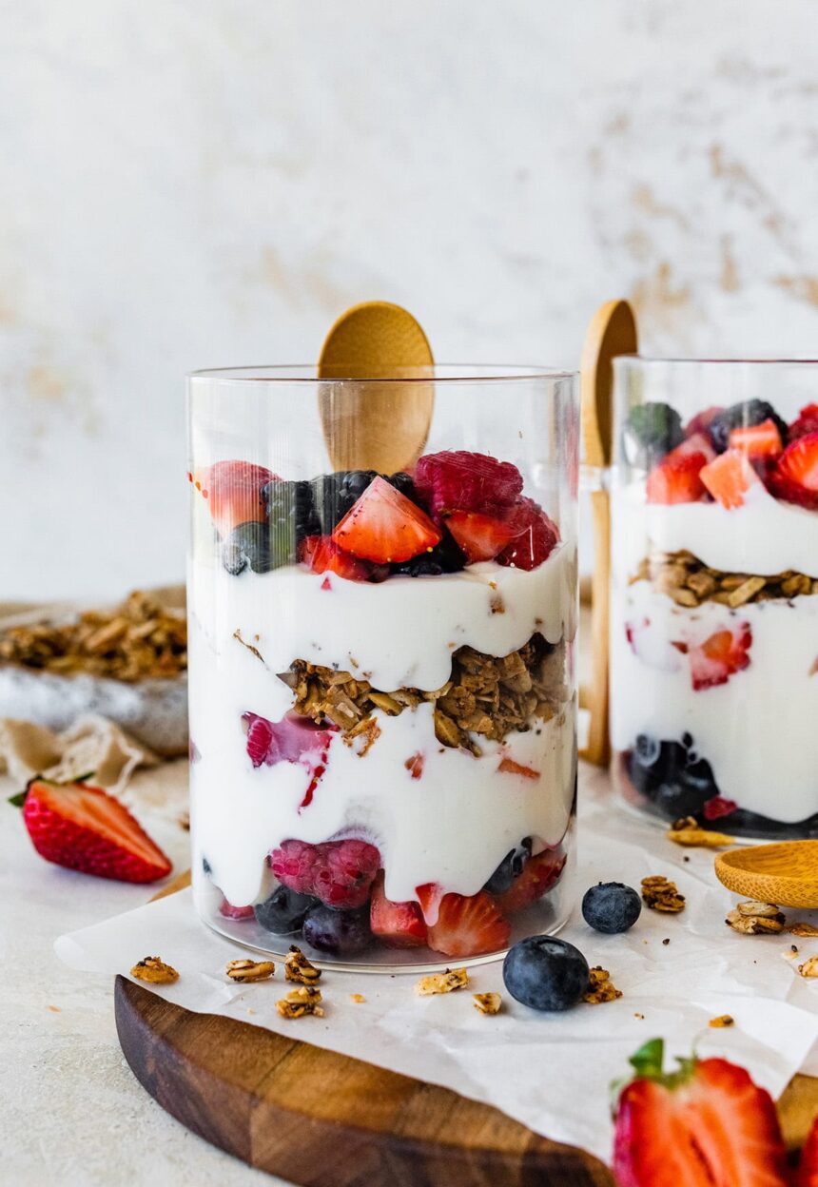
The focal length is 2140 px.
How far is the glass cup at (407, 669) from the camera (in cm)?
42.1
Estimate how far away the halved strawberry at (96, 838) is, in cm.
50.8
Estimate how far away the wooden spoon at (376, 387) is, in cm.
41.4
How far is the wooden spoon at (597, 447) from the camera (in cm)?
54.8
